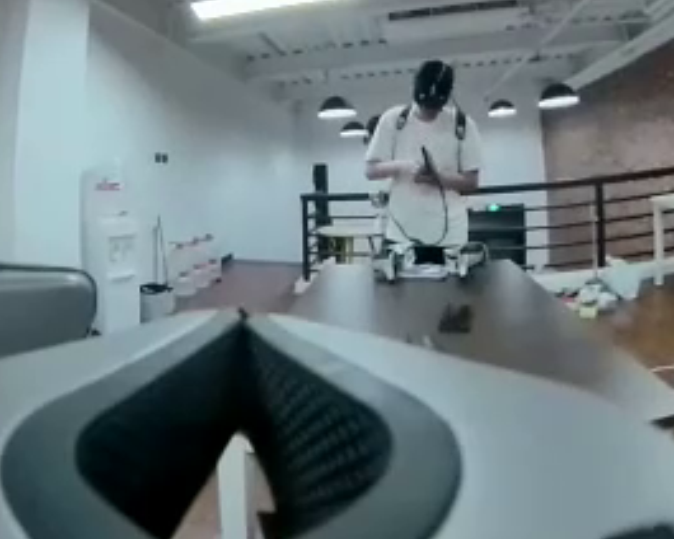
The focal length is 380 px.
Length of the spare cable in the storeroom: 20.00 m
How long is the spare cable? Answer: 20.00 m
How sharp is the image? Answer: Somewhat blurry and low resolution
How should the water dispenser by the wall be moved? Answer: Keep it upright and move it slowly so it doesn't tip or spill.
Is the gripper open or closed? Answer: I can't tell for sure, because no gripper fingers are clearly visible.
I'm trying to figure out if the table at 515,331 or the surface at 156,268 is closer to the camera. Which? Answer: The table at 515,331
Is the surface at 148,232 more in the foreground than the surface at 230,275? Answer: Yep
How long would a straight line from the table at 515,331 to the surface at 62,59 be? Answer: Approximately 2.67 meters
